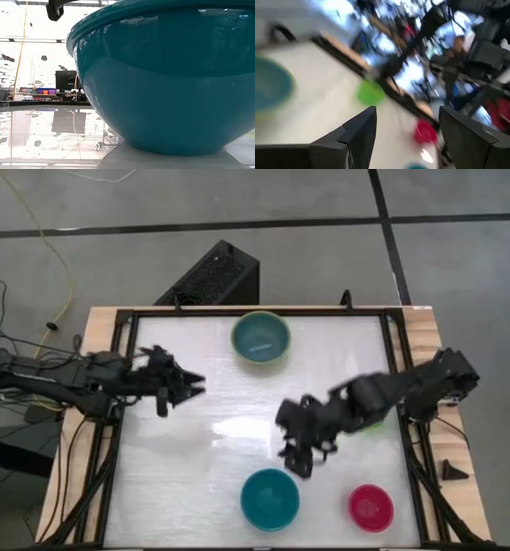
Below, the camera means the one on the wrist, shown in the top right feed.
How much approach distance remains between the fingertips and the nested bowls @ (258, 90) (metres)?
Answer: 0.233 m.
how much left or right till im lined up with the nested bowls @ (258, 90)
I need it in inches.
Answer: Left 12.8 in.
